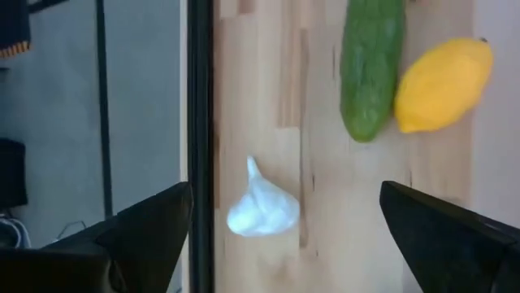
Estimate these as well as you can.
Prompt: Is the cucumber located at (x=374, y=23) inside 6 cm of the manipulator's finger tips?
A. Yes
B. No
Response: B

